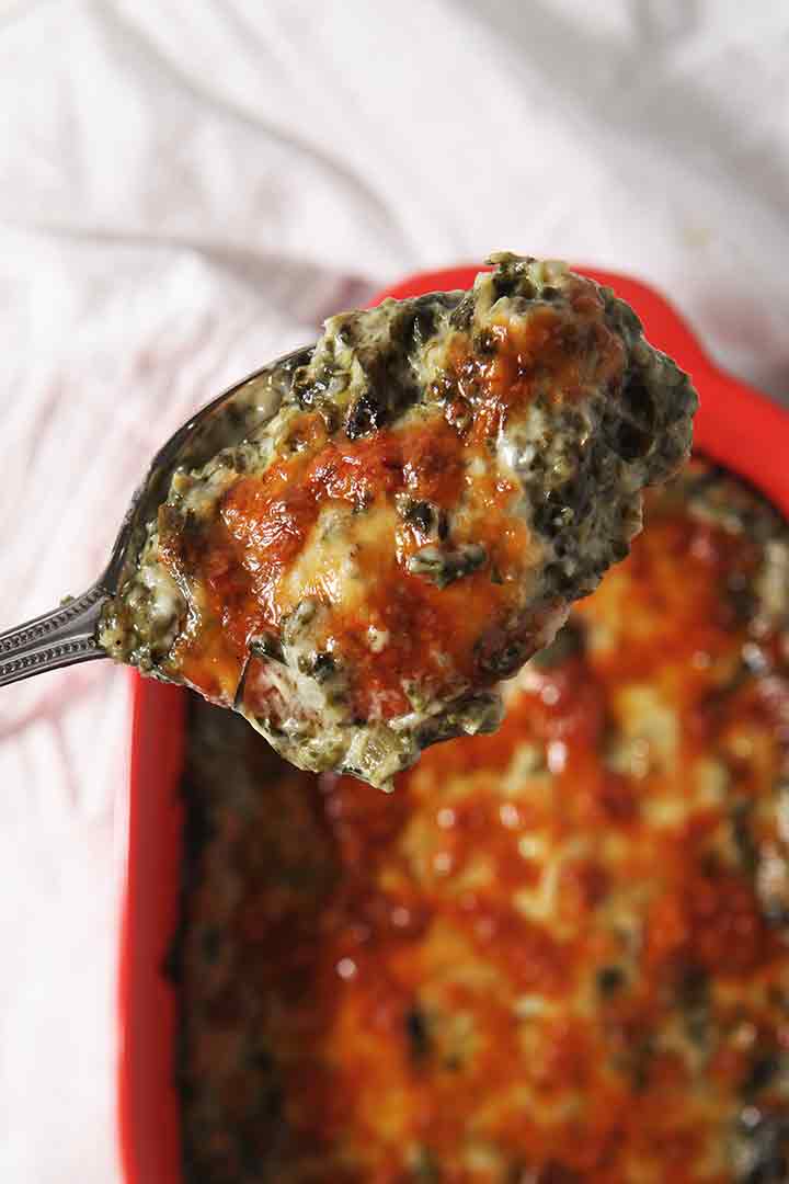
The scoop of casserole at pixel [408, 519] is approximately 58 mm in width.
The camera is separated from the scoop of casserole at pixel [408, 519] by 328 mm.
